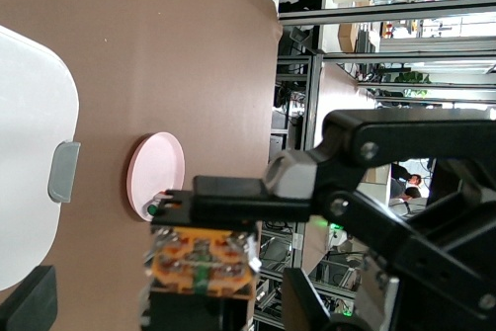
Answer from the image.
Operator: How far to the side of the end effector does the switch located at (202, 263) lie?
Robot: 1.4 cm right
